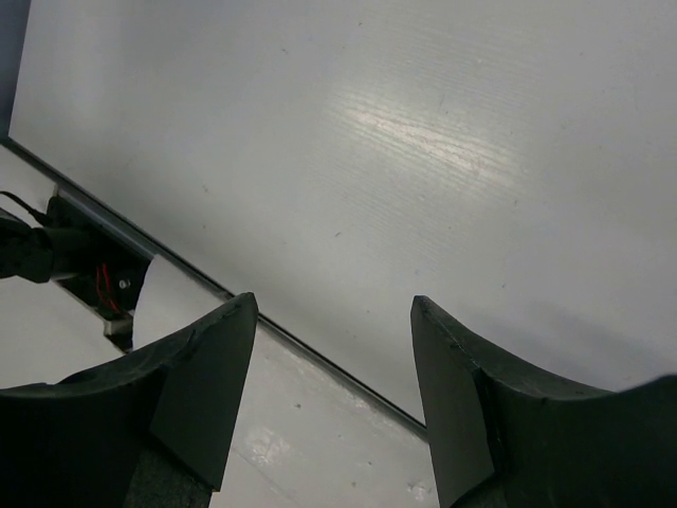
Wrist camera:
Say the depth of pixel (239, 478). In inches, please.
17.6in
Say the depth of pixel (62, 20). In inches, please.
20.8in
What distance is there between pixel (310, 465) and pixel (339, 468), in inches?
1.2in
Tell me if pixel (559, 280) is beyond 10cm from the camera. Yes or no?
yes
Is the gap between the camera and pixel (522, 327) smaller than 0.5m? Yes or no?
yes
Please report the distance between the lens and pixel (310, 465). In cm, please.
39.9cm
